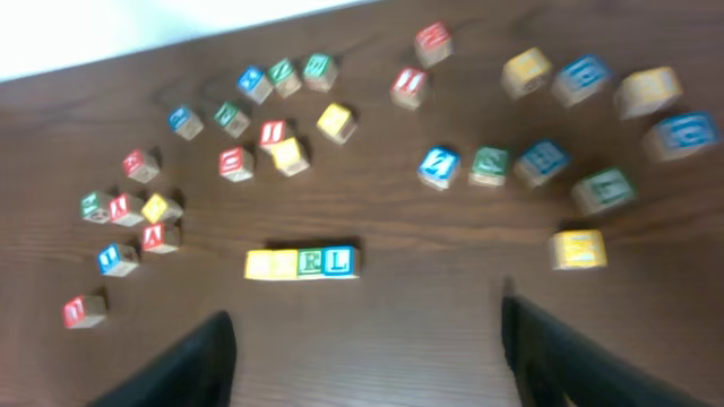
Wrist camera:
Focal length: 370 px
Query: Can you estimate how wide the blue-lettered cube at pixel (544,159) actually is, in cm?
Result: 4.6 centimeters
